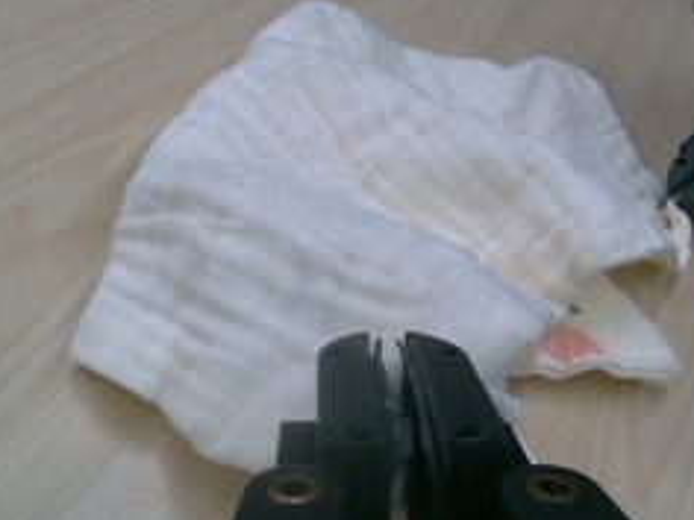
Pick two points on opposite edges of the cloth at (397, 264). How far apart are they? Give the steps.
True size: about 15.8 cm
Edges: (128, 196), (650, 328)
Size in pixels = sqrt((650 - 128)^2 + (328 - 196)^2) = 538 px
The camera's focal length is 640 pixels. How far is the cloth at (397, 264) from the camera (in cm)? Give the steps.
Depth = focal length * true size / size in pixels = 640 * 15.8 / 538 = 18.8 cm
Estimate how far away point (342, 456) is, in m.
0.078
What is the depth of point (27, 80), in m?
0.214
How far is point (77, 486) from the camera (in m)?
0.139
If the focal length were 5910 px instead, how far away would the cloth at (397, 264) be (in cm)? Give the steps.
Depth = focal length * true size / size in pixels = 5910 * 15.8 / 538 = 173.6 cm
